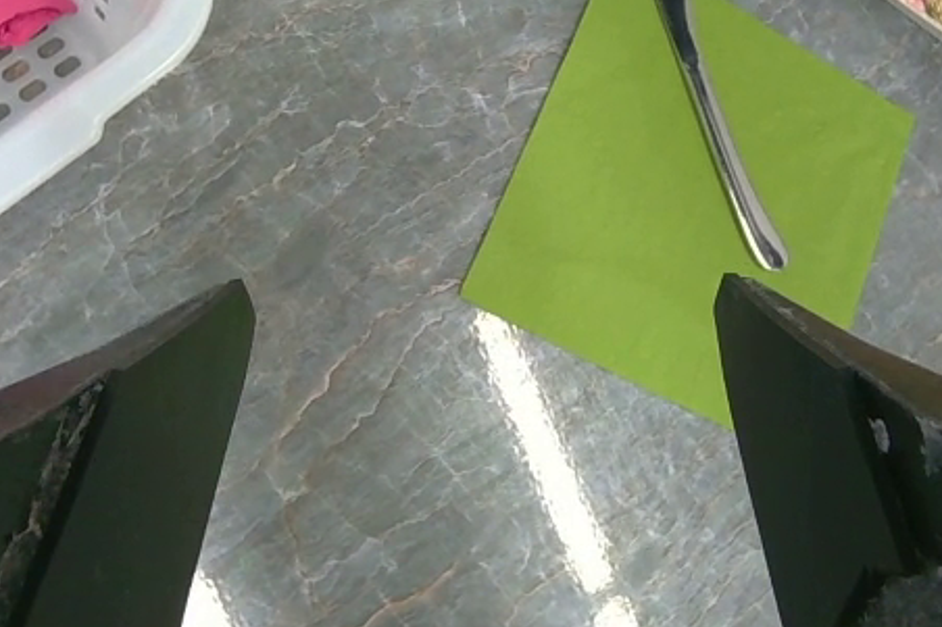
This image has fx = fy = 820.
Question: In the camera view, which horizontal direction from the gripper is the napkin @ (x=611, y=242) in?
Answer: right

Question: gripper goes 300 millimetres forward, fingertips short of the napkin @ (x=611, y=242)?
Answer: no

